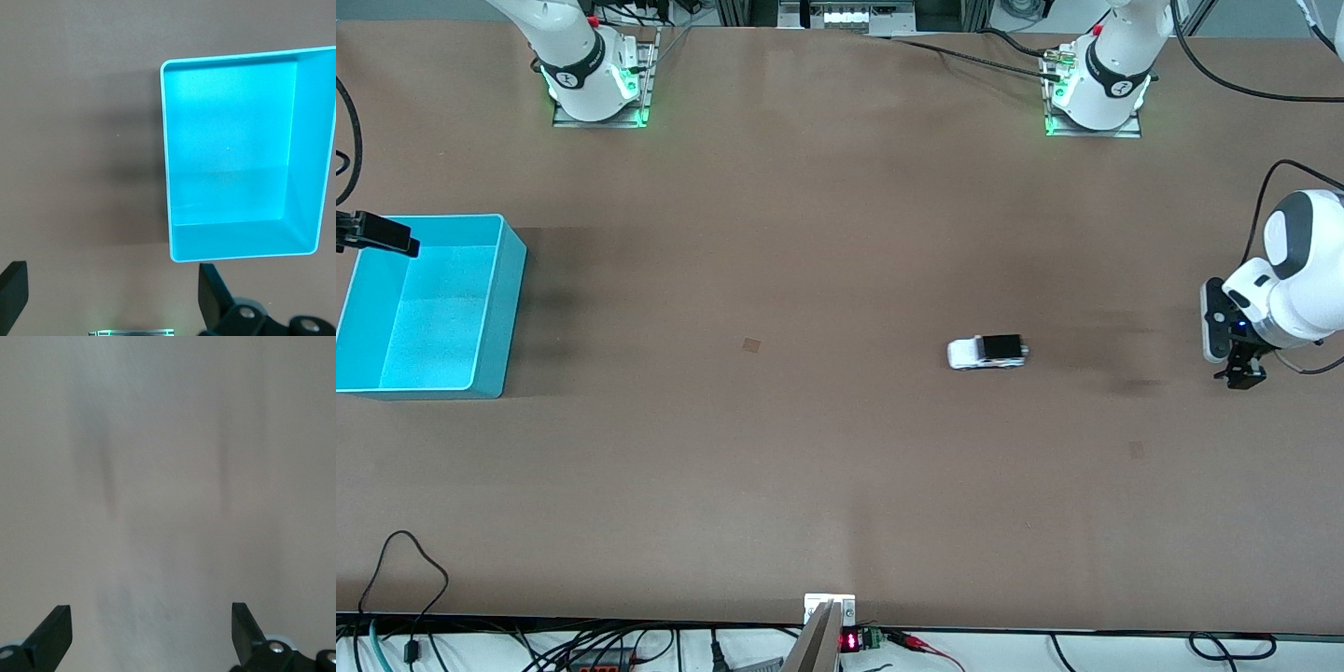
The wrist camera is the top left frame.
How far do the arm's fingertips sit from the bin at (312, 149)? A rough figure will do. about 42 cm
